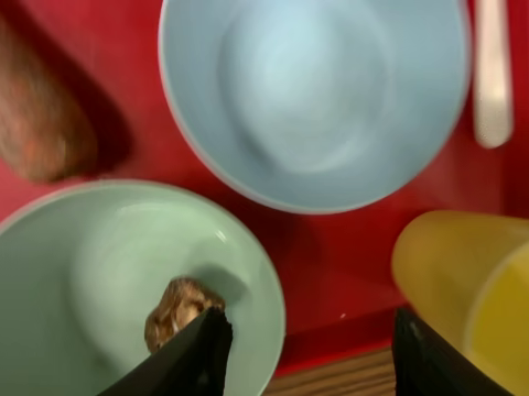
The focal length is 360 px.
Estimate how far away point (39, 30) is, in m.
0.154
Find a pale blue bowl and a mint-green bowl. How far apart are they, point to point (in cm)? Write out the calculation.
Pale blue bowl: pixel (316, 84), depth ≈ 18.2 cm
Mint-green bowl: pixel (69, 271), depth ≈ 16.0 cm
Gap in the image plane ≈ 14.4 cm
Depth gap = 18.2 − 16.0 = 2.2 cm
Total distance = √(gap in the image plane² + depth gap²) = √(14.4² + 2.2²) = 14.6 cm
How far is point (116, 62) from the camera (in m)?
0.162
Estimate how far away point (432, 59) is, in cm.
16.1
